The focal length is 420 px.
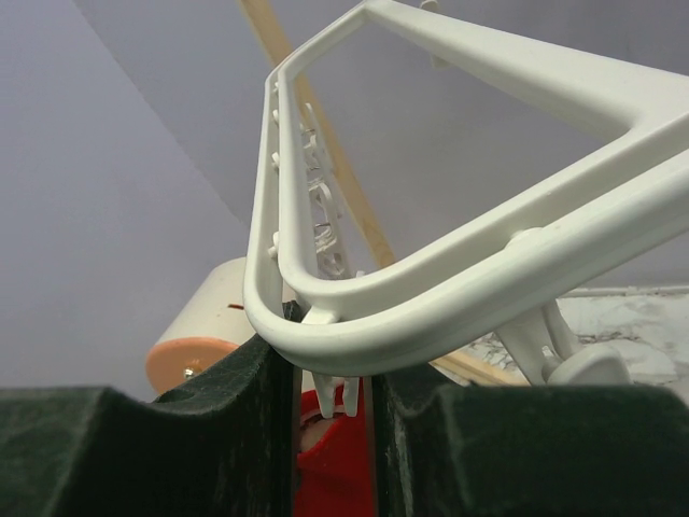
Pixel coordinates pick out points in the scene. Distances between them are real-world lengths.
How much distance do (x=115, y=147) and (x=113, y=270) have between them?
0.194 metres

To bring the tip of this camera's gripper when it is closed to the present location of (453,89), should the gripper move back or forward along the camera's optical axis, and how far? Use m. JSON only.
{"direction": "forward", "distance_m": 0.343}

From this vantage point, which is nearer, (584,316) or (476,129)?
(476,129)

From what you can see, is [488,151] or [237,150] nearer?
[488,151]

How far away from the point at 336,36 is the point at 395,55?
19.0 centimetres

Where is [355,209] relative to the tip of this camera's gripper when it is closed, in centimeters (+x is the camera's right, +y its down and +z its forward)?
(1.5, -7.9, 33.8)

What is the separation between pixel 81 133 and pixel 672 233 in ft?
2.379

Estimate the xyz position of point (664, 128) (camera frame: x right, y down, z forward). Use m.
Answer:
(0.059, -0.025, 0.078)

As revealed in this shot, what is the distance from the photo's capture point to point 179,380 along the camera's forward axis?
53.5 centimetres

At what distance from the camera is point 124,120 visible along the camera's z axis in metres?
0.667

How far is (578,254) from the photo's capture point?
75 millimetres

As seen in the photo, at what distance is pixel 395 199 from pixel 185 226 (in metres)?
0.371

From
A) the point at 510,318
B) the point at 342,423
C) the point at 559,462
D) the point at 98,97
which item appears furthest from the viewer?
the point at 98,97

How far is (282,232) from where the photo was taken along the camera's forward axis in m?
0.122

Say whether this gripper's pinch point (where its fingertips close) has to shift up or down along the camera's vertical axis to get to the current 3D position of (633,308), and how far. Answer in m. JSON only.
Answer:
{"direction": "down", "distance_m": 0.042}

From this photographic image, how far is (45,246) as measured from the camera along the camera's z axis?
56.3 cm

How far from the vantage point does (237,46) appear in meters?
0.573

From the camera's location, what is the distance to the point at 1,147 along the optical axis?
1.757 ft

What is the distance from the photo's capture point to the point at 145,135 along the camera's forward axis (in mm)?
695

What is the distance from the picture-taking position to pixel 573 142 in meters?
0.481

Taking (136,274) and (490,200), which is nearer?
(490,200)

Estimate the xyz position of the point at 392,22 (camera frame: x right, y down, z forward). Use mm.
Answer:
(28, -151, 264)

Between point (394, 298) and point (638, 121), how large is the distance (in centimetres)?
6.0

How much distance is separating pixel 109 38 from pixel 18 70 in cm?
14.3

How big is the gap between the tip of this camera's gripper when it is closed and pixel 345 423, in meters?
0.044

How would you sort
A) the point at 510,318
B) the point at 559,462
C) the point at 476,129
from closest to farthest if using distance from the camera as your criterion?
1. the point at 559,462
2. the point at 510,318
3. the point at 476,129

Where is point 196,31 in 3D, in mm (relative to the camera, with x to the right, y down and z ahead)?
(-210, -319, 580)
